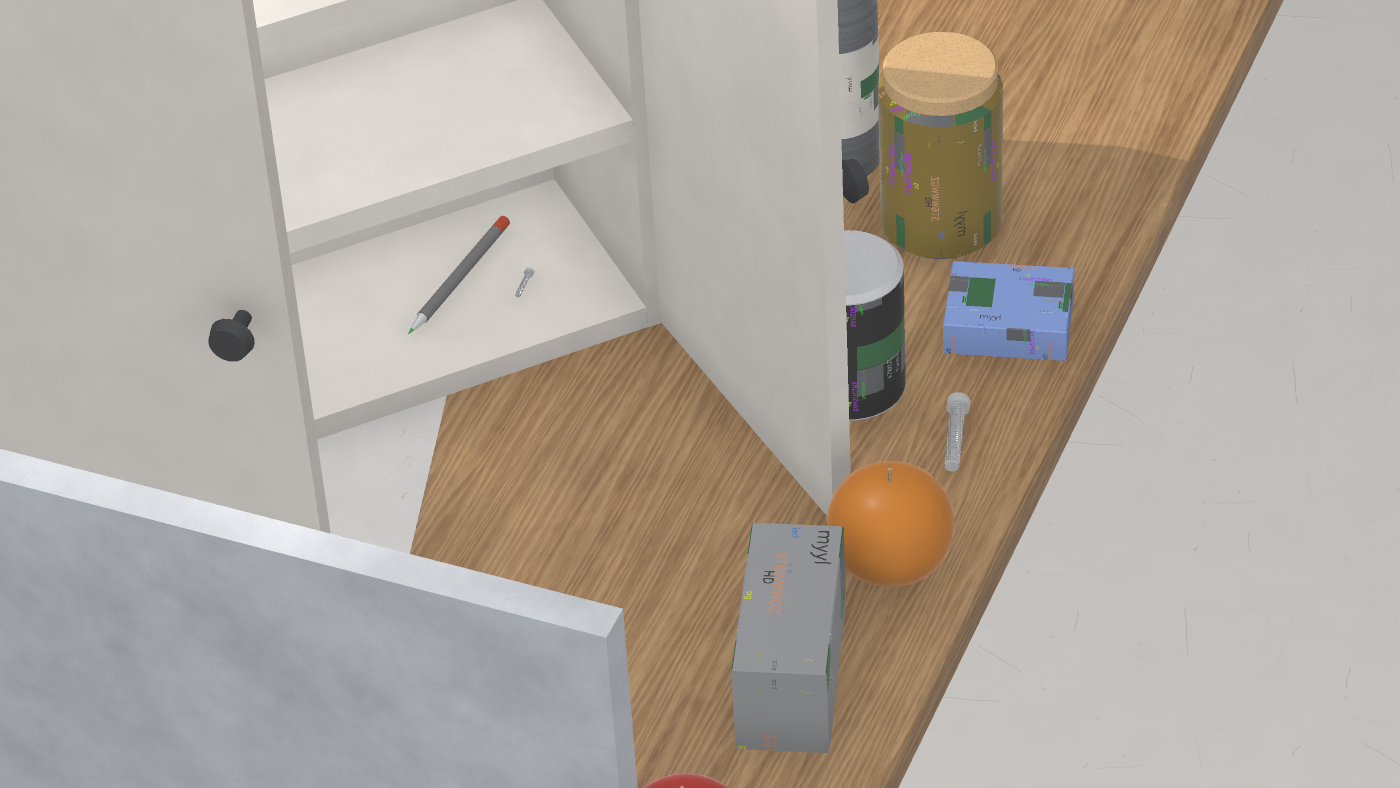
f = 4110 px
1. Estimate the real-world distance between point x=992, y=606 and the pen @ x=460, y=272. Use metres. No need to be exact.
0.8 m.
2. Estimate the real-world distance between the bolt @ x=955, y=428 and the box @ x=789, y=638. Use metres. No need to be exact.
0.3 m.
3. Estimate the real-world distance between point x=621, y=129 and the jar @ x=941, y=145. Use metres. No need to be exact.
0.2 m.
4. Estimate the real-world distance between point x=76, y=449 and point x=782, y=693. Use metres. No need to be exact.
0.5 m.
